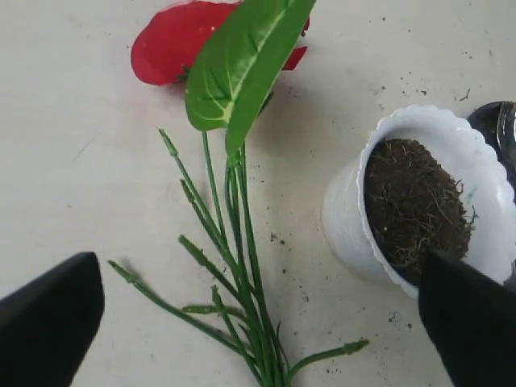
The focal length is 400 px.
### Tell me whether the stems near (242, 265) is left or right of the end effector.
left

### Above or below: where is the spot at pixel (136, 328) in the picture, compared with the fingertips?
below

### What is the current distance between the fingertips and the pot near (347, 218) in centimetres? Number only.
14

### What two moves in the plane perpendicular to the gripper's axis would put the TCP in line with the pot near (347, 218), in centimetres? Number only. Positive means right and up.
(5, -4)

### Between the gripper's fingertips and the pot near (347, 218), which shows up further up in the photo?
the pot near (347, 218)

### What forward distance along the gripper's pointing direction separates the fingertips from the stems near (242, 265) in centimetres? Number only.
12

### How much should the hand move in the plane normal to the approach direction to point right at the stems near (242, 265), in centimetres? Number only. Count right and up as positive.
(-1, -7)

